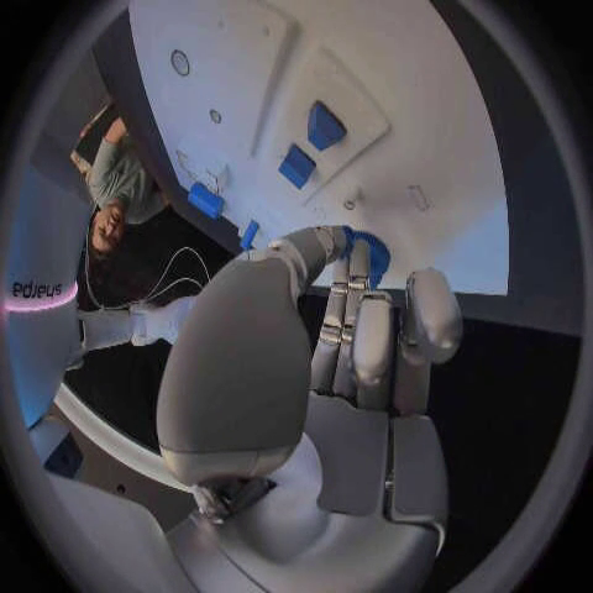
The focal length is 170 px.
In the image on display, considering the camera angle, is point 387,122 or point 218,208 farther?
point 218,208

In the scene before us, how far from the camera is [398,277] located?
191mm

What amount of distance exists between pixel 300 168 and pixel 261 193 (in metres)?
0.10

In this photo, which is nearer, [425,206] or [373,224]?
[425,206]

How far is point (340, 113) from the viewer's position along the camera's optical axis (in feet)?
0.23

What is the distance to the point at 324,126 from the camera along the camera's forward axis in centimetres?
7.3

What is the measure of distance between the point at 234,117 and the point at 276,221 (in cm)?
14.2

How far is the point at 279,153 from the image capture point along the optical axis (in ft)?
0.39

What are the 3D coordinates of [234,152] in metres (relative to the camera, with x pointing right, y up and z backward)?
(-0.066, 0.119, -0.141)

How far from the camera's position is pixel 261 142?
122 mm

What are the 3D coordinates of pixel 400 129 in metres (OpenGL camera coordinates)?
(0.057, 0.076, -0.066)

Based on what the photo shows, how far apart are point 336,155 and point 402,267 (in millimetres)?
128

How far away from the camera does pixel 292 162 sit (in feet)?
0.34

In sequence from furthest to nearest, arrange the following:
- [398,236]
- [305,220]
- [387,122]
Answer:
[305,220] > [398,236] > [387,122]

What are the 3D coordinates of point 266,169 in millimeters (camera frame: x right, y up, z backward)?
(-33, 103, -149)

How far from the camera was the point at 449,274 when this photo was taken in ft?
0.42

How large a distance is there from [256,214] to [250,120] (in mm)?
152

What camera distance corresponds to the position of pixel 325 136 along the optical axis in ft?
0.24

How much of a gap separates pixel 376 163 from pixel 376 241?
0.07 meters

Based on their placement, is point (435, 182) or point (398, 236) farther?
point (398, 236)

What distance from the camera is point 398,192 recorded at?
0.10 meters

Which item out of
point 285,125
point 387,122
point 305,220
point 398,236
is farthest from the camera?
point 305,220

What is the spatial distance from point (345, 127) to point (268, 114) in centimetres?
6.0
